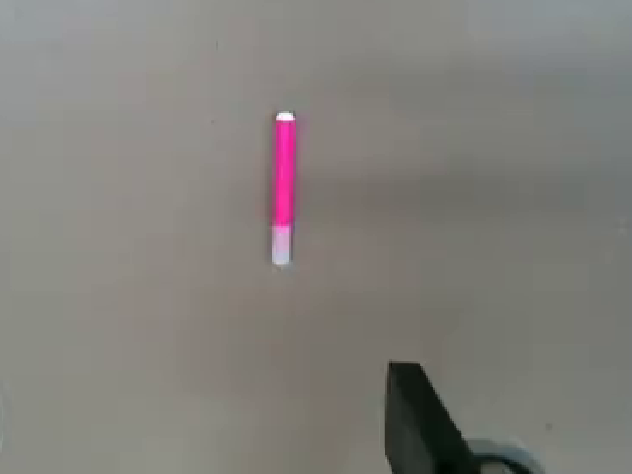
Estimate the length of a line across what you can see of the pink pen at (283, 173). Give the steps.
Physical size ≈ 13.5 cm
Opposite edges: (280, 266), (285, 112)
Size in the image = √((285 − 280)² + (266 − 112)²) = 154 px
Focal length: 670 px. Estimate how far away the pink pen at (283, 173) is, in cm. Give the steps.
Depth = focal length × physical size / size in the image = 670 × 13.5 / 154 = 58.7 cm
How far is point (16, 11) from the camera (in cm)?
55.1
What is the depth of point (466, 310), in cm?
59.9
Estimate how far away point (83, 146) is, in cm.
57.2
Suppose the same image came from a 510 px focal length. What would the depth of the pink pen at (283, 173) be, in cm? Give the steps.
Depth = focal length × physical size / size in the image = 510 × 13.5 / 154 = 44.7 cm
